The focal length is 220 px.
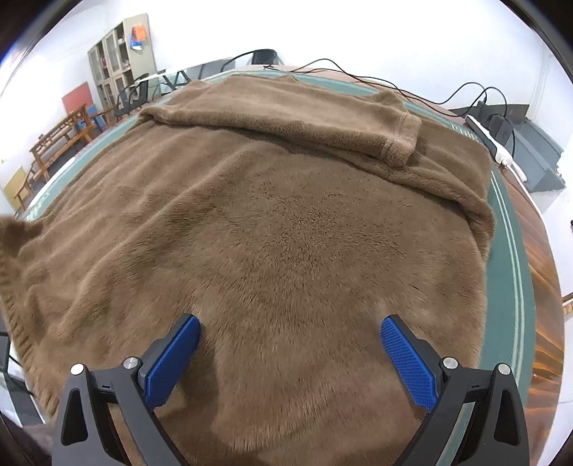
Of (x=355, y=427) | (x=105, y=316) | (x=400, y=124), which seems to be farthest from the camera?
(x=400, y=124)

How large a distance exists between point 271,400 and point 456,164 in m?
0.285

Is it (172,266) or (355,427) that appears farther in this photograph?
(172,266)

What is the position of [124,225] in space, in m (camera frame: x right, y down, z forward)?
(-0.131, -0.019, 0.142)

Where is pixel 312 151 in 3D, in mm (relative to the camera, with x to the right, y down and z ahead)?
(26, -95, 200)

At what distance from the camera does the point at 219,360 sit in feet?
0.313

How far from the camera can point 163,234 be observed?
0.443ft

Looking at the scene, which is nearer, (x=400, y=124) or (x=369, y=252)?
(x=369, y=252)

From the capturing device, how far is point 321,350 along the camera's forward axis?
0.330ft

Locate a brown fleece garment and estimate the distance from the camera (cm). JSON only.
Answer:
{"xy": [286, 222], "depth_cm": 14.7}

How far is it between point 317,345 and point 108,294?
0.133 meters

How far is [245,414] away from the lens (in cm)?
8.0

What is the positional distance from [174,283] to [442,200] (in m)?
0.232

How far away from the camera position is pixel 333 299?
0.117 meters

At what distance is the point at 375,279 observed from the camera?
124 mm

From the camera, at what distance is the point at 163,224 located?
0.138 m

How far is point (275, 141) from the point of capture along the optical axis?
20.6cm

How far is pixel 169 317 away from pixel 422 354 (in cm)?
12.6
